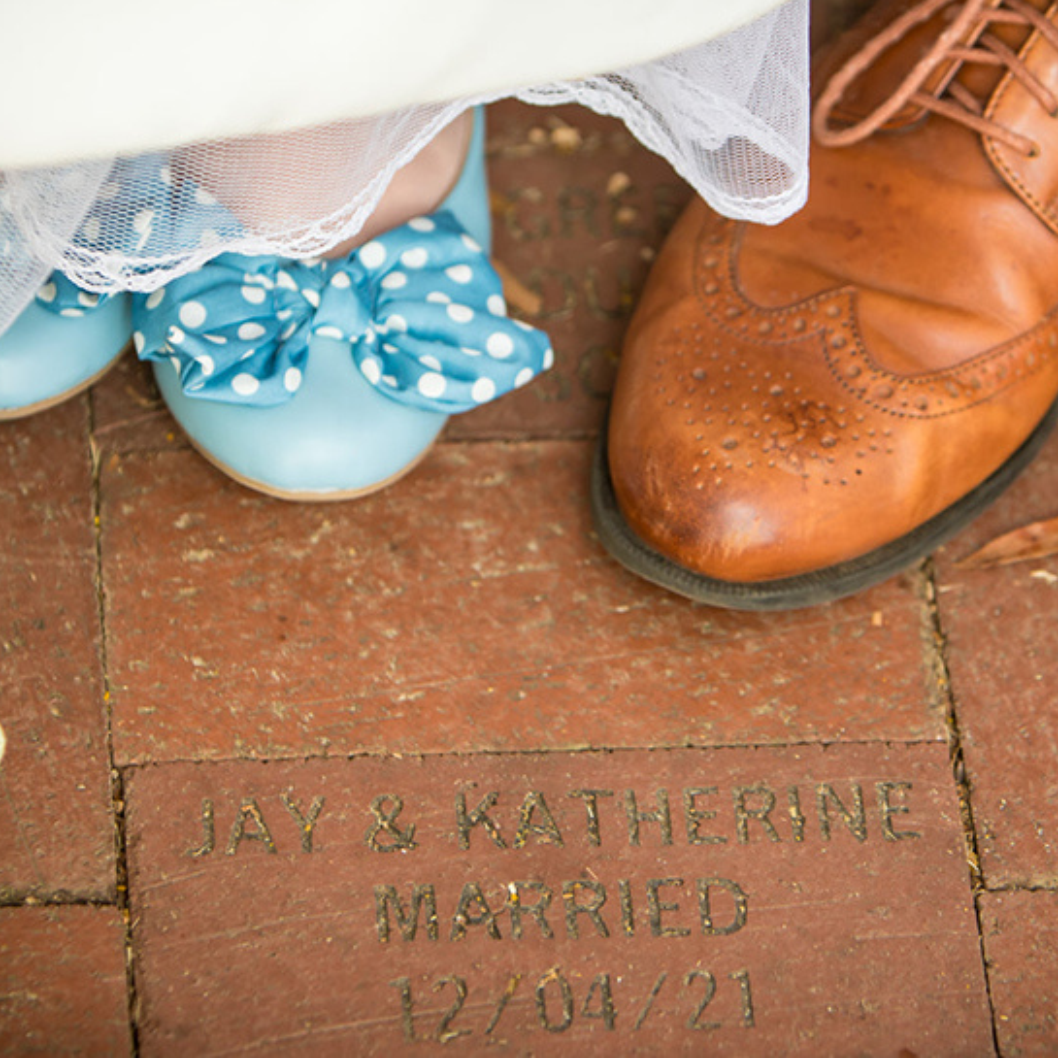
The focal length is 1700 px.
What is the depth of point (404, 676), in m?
0.411
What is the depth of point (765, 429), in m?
0.398
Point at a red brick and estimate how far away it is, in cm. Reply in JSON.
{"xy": [461, 628], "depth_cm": 41.9}
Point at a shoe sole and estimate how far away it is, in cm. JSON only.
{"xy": [958, 517], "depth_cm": 43.1}
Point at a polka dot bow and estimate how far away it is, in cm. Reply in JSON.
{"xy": [348, 301], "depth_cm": 41.0}
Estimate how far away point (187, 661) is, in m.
0.409
